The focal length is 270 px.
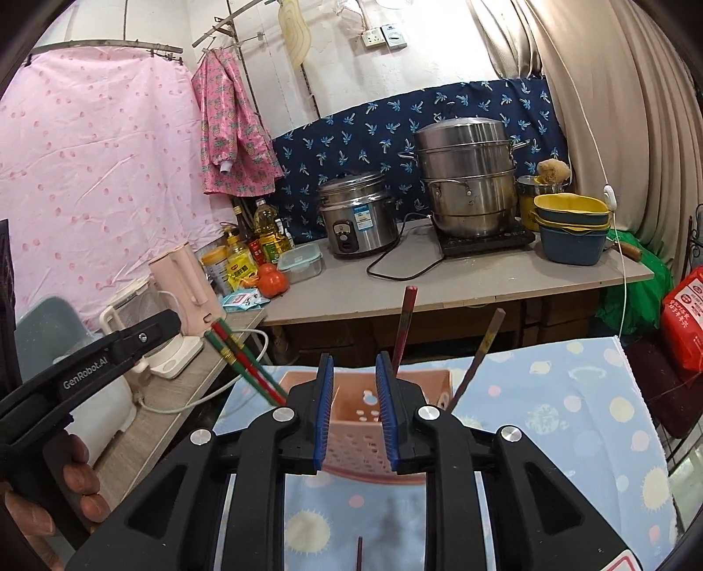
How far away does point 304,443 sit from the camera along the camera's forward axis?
0.069 m

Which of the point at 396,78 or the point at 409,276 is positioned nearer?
the point at 409,276

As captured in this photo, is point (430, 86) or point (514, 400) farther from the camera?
point (430, 86)

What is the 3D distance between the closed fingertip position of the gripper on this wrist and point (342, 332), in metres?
0.685

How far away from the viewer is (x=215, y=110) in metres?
0.795

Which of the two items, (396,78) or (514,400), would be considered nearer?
(514,400)

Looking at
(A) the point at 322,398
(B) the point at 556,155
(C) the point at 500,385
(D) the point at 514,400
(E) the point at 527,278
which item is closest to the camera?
(A) the point at 322,398

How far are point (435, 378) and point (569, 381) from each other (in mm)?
263

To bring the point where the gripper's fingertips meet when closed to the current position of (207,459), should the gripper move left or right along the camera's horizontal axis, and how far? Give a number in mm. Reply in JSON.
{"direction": "left", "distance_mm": 40}

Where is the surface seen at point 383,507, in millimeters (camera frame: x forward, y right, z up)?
(253, 36, -254)

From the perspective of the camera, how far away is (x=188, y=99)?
794mm

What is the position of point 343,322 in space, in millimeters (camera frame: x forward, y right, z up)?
(797, -29, -78)

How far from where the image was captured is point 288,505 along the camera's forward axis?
0.277 metres

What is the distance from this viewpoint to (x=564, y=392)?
0.968 ft

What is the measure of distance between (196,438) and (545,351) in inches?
19.50

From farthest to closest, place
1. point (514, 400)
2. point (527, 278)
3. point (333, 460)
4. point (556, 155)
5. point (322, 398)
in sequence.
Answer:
point (556, 155), point (527, 278), point (514, 400), point (333, 460), point (322, 398)

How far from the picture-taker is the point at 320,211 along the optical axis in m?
0.872

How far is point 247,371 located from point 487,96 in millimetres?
1124

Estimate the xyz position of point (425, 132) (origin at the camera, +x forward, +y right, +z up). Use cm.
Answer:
(61.3, 19.1, 43.2)

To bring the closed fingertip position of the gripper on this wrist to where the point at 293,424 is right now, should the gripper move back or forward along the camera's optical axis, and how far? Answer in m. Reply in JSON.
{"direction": "back", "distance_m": 0.056}

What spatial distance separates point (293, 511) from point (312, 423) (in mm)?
318

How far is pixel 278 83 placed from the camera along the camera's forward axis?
0.949m

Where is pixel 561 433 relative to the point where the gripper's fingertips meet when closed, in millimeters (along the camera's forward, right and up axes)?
(116, 273, -146)

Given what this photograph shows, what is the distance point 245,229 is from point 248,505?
1.085 metres

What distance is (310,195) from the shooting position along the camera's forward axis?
1.129 meters

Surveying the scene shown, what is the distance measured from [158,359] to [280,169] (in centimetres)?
89.8

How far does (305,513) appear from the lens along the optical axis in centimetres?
26.3
